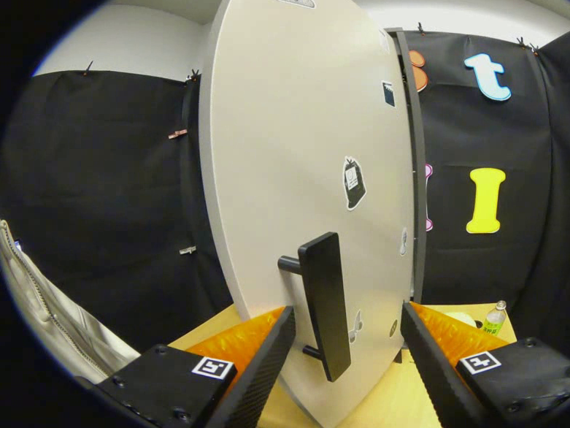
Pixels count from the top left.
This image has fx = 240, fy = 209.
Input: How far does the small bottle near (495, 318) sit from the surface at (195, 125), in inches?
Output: 64.1 inches
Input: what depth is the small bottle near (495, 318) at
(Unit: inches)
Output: 16.5 inches
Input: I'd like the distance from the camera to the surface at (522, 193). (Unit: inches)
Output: 25.6 inches
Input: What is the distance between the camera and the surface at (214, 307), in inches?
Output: 53.7 inches
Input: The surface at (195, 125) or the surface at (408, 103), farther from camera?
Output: the surface at (195, 125)
